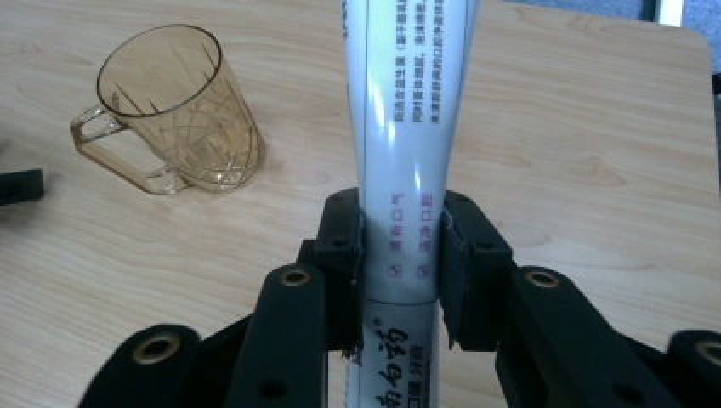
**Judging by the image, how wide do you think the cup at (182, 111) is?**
10.5 centimetres

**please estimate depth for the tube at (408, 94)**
8.1 centimetres

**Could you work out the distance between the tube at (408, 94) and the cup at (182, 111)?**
17.5 centimetres

